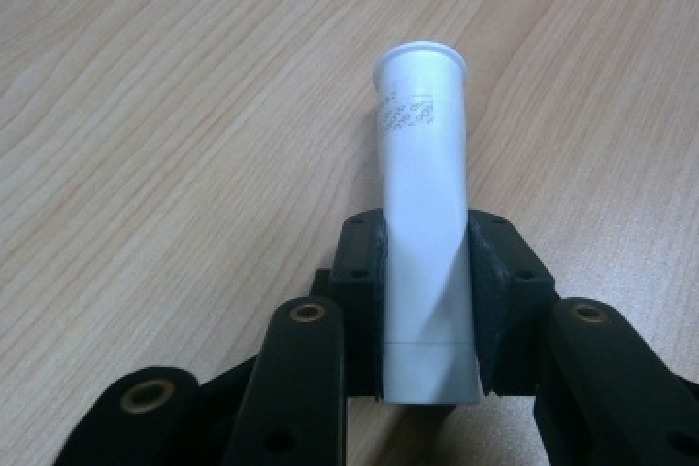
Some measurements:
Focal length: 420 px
The distance between the lens and the white squeeze tube is 0.082 metres.
Measured across, the white squeeze tube comes to 0.017 metres.
The longest measurement of the white squeeze tube is around 0.076 metres.
